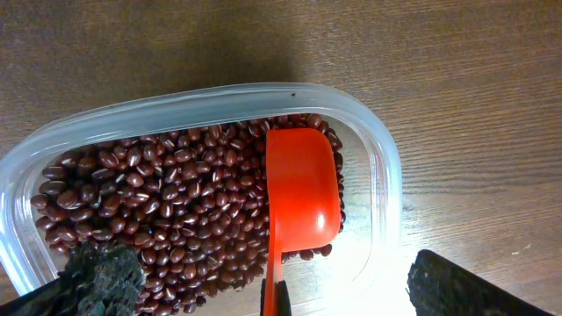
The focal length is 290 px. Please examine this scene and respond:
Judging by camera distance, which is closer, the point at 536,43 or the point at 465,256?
the point at 536,43

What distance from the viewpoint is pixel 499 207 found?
225 millimetres

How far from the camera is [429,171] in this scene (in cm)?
20.7

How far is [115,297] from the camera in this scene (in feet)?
0.268

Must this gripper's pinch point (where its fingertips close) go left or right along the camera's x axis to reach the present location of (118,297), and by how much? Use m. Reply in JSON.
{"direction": "left", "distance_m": 0.047}

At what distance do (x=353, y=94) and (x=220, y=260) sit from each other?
126 mm

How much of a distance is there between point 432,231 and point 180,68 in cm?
21.9

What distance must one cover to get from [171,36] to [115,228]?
10.6 cm

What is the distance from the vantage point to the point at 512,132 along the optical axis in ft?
0.671

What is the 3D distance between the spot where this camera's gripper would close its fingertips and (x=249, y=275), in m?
0.064

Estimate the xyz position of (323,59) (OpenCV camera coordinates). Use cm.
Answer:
(2.7, -5.9, 17.3)

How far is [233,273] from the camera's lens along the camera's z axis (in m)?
0.148

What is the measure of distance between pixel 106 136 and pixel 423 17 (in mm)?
184

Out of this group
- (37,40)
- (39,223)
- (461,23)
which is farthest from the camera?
(461,23)

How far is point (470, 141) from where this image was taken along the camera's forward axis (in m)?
0.203

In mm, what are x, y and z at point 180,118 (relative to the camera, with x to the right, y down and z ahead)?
(-35, -14, 103)

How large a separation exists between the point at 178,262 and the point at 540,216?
0.924 feet

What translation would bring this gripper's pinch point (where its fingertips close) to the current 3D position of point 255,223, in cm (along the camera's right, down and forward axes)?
(-1.1, -0.1, 5.2)

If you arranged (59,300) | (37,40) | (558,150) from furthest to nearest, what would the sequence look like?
(558,150)
(37,40)
(59,300)

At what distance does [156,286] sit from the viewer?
5.38 inches

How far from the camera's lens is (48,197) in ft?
0.368

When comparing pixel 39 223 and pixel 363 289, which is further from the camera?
pixel 363 289

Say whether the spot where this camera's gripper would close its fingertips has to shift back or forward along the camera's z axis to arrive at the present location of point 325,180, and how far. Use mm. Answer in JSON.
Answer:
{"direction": "forward", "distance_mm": 30}

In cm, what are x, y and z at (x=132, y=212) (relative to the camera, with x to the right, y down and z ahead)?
(-6.5, 2.5, 12.6)

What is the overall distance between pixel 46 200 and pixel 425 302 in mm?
141

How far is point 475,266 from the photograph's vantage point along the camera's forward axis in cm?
24.3

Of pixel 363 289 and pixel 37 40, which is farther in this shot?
pixel 363 289
